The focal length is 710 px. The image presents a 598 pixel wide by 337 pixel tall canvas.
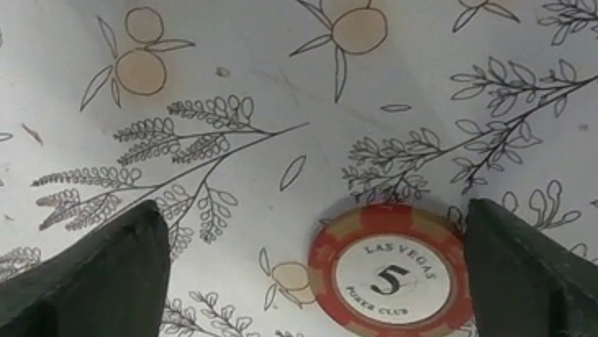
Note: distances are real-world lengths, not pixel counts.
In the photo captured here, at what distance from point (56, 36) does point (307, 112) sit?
5.5 centimetres

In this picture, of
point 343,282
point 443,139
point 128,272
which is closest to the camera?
point 128,272

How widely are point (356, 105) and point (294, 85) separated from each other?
0.013 m

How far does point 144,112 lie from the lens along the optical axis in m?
0.155

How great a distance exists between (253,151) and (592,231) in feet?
0.243

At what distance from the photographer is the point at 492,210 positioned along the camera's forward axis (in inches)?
5.29

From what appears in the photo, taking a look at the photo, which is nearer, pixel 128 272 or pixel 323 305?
pixel 128 272

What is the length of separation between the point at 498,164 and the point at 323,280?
51 millimetres

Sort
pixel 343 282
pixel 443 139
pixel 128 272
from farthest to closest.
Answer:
pixel 343 282
pixel 443 139
pixel 128 272

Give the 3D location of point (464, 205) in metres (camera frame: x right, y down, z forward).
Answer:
(0.035, 0.008, 0.151)

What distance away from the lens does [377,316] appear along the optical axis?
17.2 centimetres

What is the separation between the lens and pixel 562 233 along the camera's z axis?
0.150 metres

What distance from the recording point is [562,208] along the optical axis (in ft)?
0.481

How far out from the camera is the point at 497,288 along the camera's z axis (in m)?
0.119

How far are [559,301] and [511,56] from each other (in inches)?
2.22

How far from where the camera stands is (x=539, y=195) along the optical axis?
146 mm

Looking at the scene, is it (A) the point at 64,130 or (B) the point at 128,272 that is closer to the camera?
(B) the point at 128,272

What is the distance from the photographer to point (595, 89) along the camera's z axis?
0.131m

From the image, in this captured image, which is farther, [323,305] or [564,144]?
[323,305]

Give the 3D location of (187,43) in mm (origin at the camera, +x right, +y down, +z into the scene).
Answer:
(-22, -26, 143)

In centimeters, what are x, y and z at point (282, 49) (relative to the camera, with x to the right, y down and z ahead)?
(-0.3, -2.4, 14.0)

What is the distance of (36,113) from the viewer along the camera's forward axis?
161 mm

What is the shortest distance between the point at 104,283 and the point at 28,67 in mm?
69
